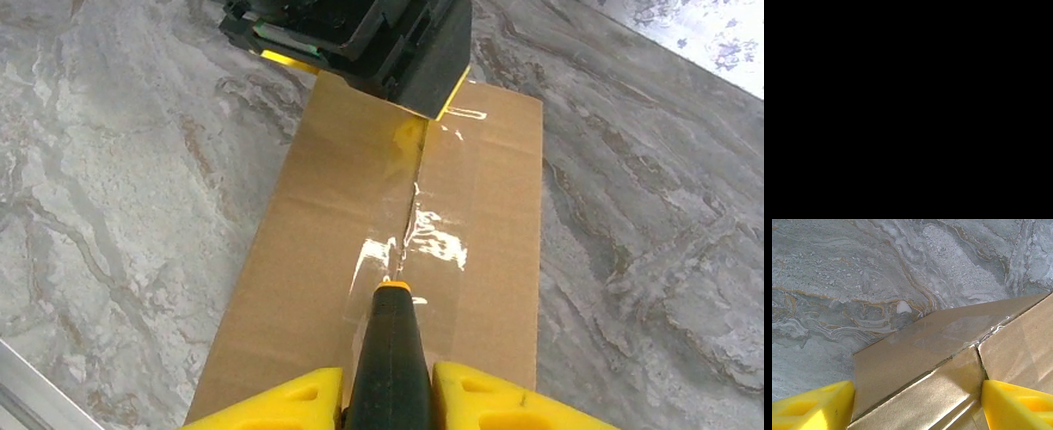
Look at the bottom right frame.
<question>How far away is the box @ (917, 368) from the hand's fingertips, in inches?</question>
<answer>0.6 inches</answer>
